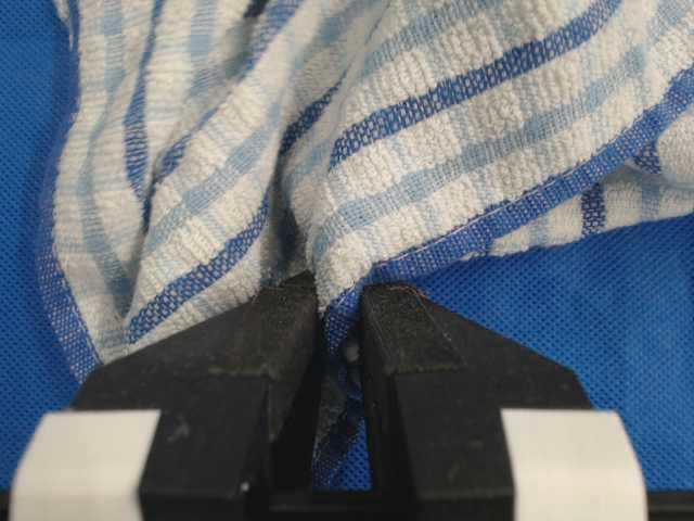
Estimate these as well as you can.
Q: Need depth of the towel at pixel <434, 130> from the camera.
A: Close to 0.141 m.
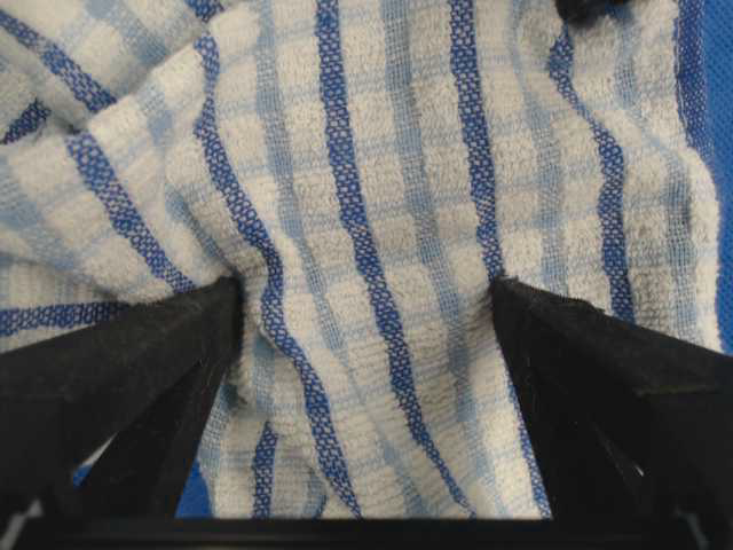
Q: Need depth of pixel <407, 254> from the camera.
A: Close to 0.142 m.
